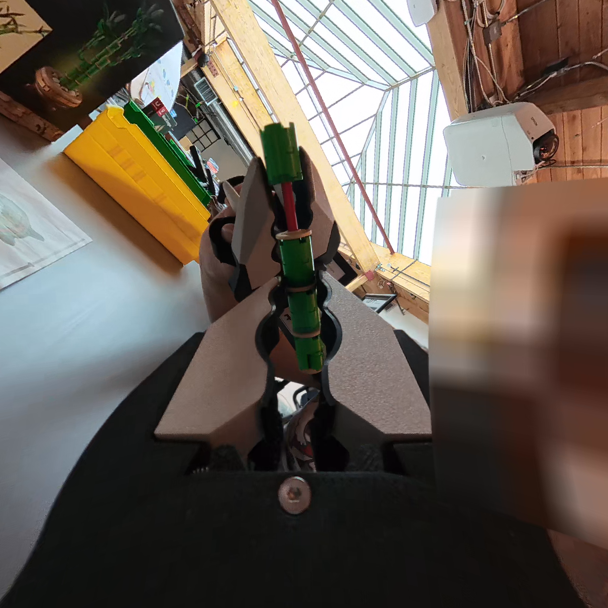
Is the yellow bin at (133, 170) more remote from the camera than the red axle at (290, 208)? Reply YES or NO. YES
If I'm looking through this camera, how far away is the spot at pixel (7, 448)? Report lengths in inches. Roughly 5 inches
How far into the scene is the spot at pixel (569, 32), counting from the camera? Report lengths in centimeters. Roughly 192 centimeters
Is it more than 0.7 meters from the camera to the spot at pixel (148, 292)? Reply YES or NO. NO
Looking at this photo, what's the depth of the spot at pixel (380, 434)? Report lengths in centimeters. Roughly 6 centimeters
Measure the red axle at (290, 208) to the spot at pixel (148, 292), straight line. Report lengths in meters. Roughly 0.33 meters
